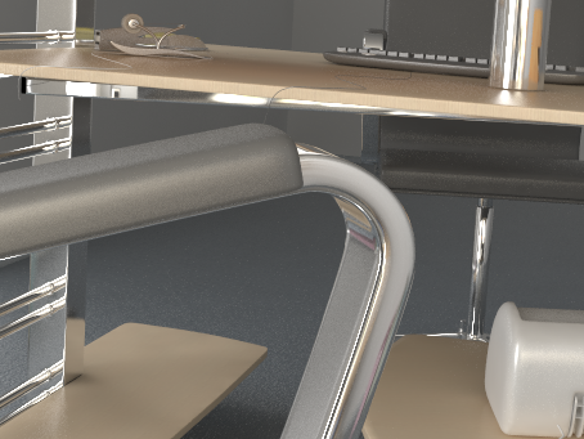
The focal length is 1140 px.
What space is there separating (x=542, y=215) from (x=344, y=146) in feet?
5.18

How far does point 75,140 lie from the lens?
2009mm

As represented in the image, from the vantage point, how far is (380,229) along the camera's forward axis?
0.43m

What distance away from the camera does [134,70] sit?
4.88 ft

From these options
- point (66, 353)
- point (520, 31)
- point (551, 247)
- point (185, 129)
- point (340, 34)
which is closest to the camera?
point (520, 31)

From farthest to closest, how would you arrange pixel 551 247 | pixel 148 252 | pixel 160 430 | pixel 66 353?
pixel 551 247 → pixel 148 252 → pixel 66 353 → pixel 160 430

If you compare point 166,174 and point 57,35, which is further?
point 57,35

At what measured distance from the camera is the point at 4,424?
6.40ft

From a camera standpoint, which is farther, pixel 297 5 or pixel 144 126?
pixel 297 5

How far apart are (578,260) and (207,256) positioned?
1286mm

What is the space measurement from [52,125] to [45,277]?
0.89 feet

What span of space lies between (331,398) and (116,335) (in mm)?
1980

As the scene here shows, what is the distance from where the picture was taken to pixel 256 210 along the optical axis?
4564 millimetres

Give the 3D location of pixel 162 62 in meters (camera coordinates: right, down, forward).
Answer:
(-0.19, -0.23, 1.68)

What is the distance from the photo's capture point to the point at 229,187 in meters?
0.40

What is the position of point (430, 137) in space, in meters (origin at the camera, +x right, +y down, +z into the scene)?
(0.32, -0.19, 2.66)

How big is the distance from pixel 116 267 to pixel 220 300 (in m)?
0.47

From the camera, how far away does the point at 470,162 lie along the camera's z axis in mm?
2214

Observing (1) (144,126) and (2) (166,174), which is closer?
(2) (166,174)

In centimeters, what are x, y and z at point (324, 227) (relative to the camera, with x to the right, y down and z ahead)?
(12, 3, 430)

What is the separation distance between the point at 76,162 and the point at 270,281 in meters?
3.05

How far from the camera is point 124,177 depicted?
39 centimetres

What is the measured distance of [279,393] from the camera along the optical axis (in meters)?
2.48
